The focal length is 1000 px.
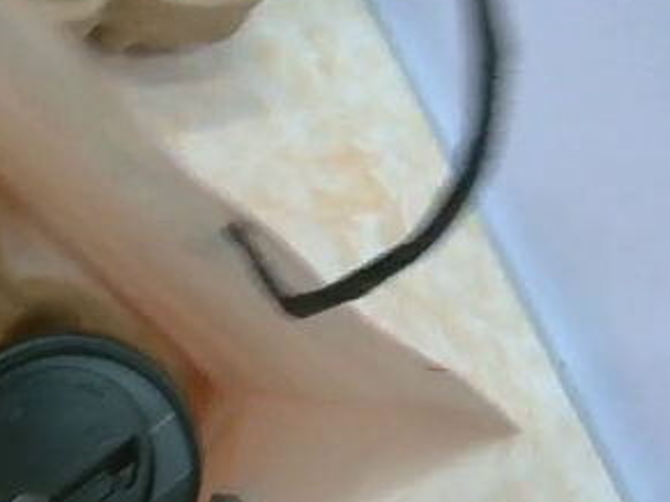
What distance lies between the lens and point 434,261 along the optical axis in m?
0.672

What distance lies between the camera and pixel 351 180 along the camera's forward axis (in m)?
0.657

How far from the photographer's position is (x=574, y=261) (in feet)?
2.326

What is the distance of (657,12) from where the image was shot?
64.7 cm

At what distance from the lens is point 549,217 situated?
2.349 ft

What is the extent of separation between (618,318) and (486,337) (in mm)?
90

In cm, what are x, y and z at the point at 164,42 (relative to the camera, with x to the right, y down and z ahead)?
(-9.6, -11.4, 56.0)

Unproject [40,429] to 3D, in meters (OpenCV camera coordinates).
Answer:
(-0.094, 0.056, 0.305)

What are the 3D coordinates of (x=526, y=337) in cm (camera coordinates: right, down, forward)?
(12.4, 5.9, 69.1)

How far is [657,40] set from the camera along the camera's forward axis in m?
0.649

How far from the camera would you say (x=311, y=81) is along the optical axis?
676mm

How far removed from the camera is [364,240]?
2.104ft

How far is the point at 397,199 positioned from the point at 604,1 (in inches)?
6.66

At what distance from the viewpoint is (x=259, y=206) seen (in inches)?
23.70
